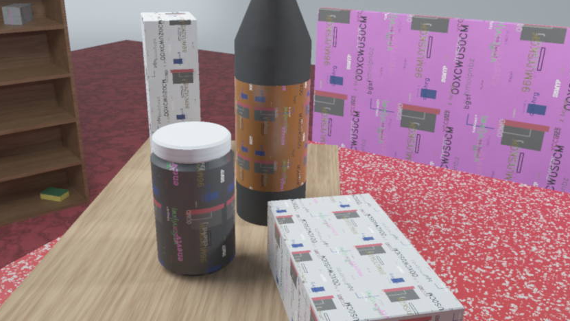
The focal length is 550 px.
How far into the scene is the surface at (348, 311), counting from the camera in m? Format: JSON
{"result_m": 0.351}
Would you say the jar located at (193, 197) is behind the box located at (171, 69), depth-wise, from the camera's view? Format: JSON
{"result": false}
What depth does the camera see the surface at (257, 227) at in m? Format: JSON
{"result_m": 0.571}
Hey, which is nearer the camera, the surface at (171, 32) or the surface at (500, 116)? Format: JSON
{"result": "surface at (171, 32)"}
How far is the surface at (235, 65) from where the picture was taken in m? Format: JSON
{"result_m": 0.537}
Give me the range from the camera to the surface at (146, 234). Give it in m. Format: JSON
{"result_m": 0.553}
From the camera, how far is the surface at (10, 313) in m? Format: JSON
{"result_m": 0.433}
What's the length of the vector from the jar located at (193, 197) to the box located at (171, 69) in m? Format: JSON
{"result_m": 0.258}
